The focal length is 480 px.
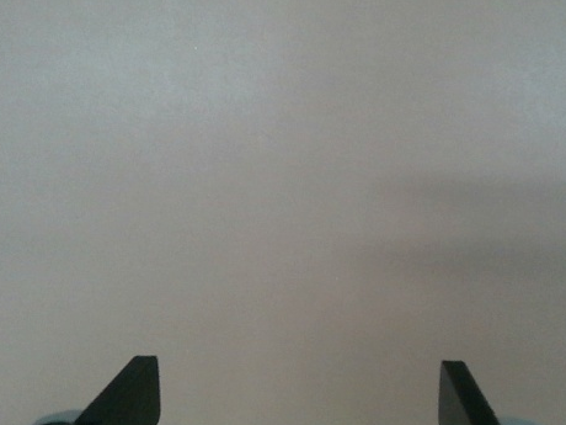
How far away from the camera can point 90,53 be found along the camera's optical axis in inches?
24.35

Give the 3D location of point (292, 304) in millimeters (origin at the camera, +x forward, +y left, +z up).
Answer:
(656, -14, -126)

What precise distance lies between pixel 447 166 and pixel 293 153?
0.202 metres

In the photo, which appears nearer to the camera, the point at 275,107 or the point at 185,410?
the point at 275,107

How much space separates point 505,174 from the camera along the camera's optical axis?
60.4 centimetres

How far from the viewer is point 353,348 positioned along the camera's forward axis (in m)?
0.660

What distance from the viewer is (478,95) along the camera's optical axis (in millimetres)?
590

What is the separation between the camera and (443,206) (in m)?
0.618

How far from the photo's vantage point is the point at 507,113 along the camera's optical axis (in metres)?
0.591

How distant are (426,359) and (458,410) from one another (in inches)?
22.55

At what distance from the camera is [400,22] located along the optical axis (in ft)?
1.912

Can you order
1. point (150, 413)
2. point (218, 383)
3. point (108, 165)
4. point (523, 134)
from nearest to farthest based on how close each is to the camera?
point (150, 413) → point (523, 134) → point (108, 165) → point (218, 383)

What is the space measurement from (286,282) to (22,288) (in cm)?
35.7

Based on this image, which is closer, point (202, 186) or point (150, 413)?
point (150, 413)

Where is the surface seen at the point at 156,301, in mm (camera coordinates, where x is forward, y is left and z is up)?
(669, 170, -121)

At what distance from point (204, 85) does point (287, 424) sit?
482 millimetres

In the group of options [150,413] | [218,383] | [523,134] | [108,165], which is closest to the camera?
[150,413]

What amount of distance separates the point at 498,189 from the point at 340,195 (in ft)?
0.695

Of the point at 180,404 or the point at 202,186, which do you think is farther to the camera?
the point at 180,404

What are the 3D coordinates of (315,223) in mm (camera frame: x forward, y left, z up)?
(634, -44, -15)

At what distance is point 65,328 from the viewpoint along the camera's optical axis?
0.685m

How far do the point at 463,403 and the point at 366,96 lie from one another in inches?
20.58

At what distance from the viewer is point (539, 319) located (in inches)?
24.94
